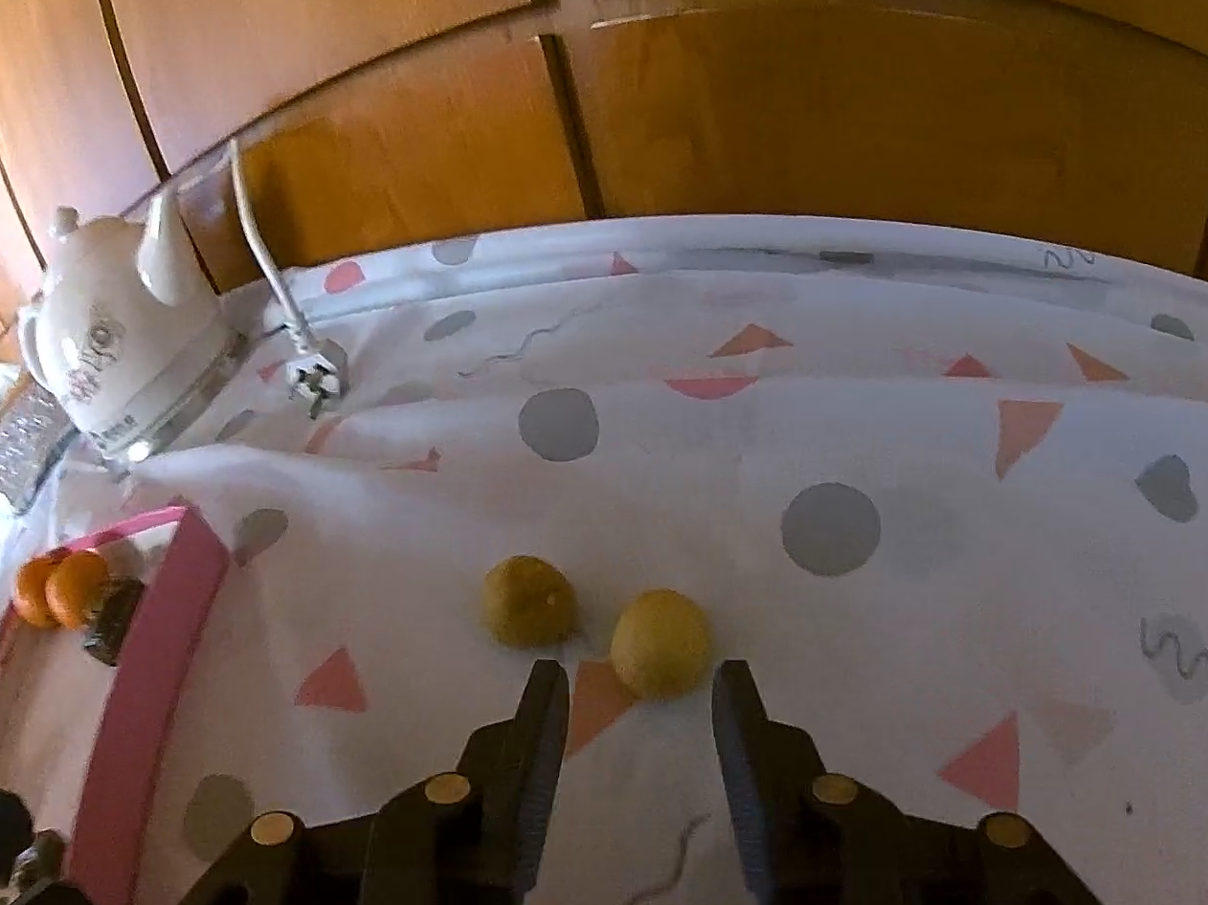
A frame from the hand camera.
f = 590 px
check: width of the yellow-green fruit at x=659, y=648 < 1 cm?
A: Yes
B: No
-> B: No
